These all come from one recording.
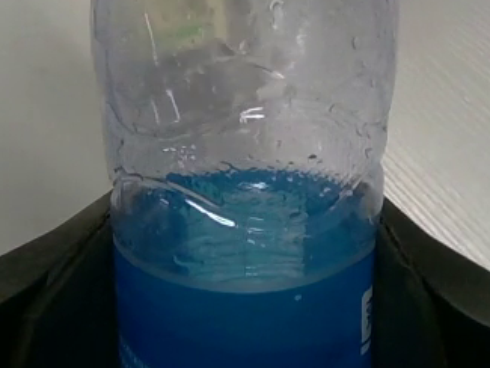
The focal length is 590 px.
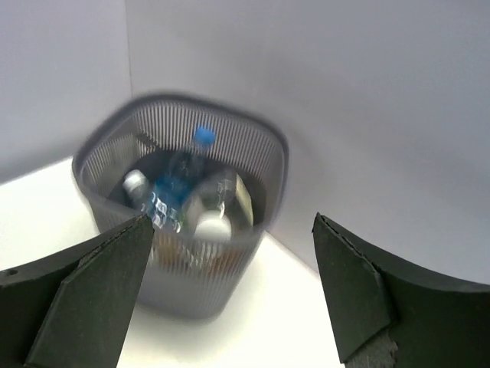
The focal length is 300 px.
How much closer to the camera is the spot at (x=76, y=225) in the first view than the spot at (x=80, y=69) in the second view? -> 0.548 m
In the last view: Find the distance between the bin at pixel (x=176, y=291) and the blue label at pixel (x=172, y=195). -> 0.164 m
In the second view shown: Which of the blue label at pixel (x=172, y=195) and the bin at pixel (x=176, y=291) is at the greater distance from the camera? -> the blue label
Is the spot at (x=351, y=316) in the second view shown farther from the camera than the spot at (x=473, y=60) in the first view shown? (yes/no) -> no
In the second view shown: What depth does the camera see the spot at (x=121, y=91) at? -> 0.773 m
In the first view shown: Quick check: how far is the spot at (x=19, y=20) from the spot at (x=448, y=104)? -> 0.288 m
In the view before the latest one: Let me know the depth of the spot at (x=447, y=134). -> 0.331 m
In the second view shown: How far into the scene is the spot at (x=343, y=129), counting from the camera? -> 0.443 m
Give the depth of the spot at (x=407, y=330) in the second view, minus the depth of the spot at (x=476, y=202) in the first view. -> -0.254 m
